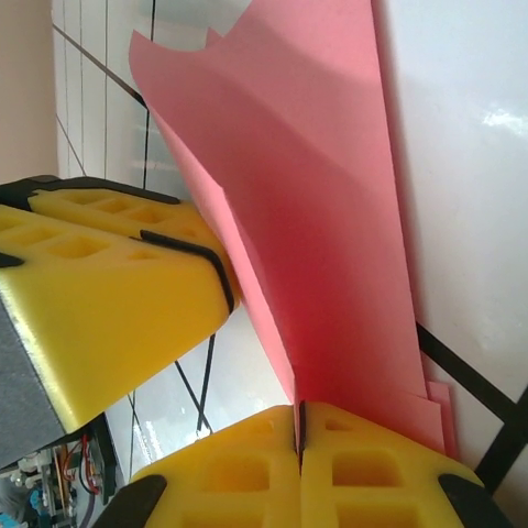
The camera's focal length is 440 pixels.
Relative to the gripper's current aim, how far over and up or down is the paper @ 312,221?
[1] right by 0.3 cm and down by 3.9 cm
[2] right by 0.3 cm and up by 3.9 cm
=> [2] right by 0.3 cm and up by 3.9 cm
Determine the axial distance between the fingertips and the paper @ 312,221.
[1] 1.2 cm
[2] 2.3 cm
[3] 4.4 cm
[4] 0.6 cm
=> [2] 2.3 cm
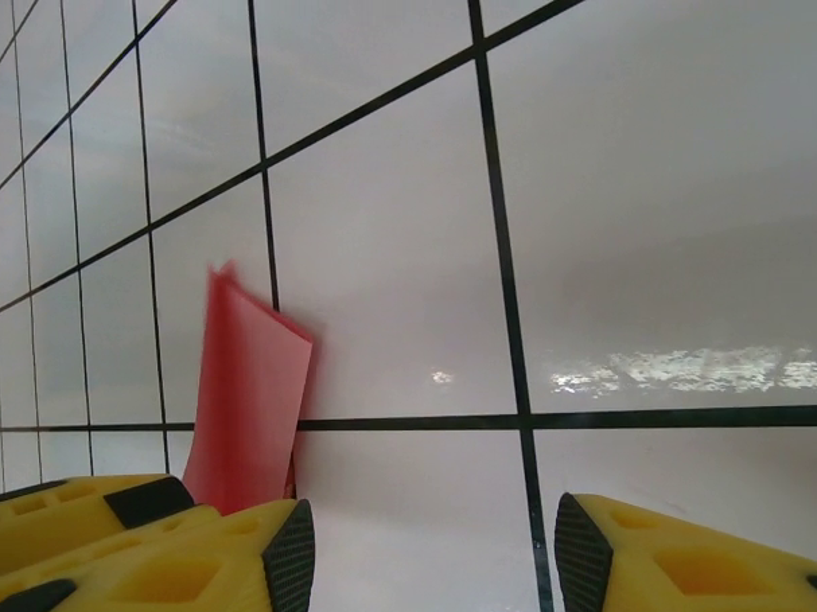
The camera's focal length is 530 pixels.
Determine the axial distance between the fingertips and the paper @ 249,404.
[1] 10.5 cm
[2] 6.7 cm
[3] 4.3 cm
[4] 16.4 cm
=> [1] 10.5 cm
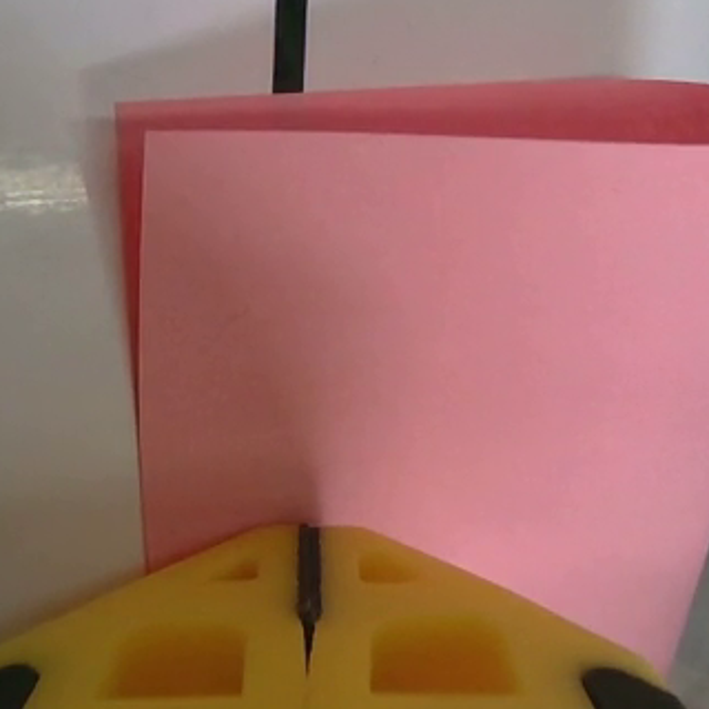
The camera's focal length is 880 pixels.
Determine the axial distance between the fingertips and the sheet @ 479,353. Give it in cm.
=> 0.8 cm.
